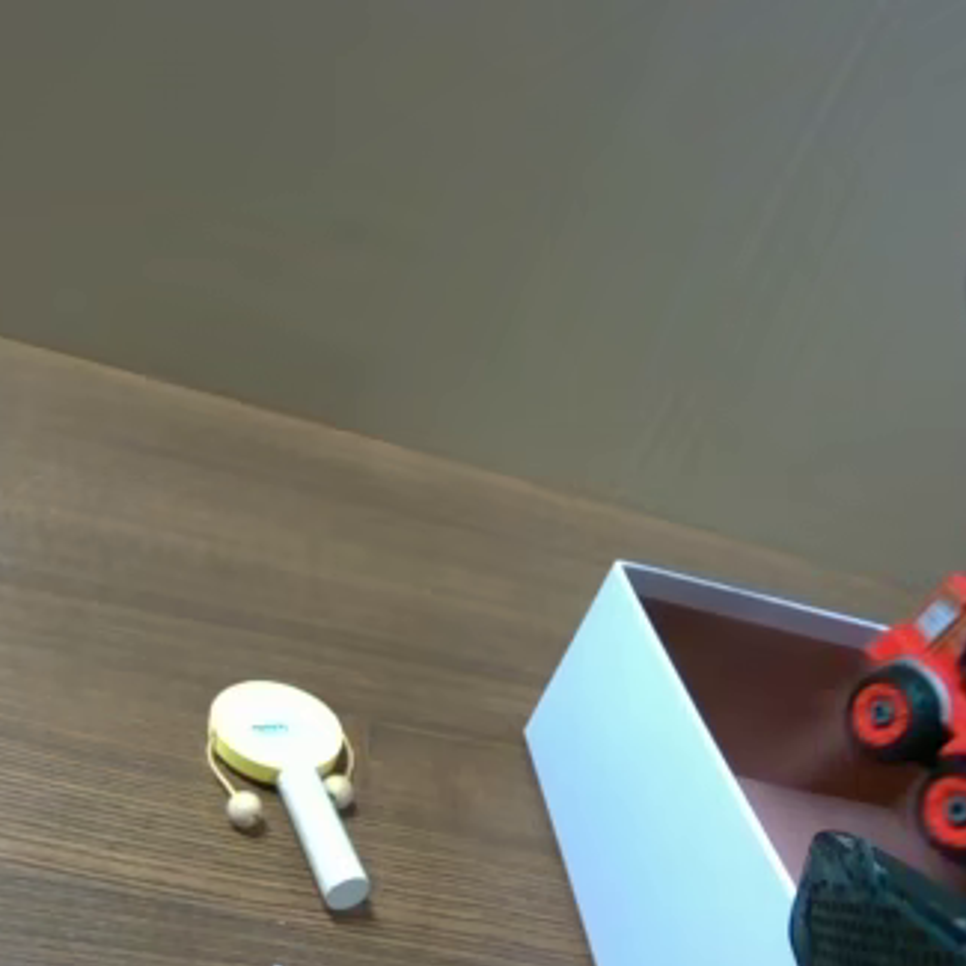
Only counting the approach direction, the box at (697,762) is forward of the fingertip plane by 16.1 centimetres.
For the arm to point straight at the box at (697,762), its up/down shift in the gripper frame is 11.7 centimetres down.
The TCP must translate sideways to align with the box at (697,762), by 10.8 centimetres to the right.
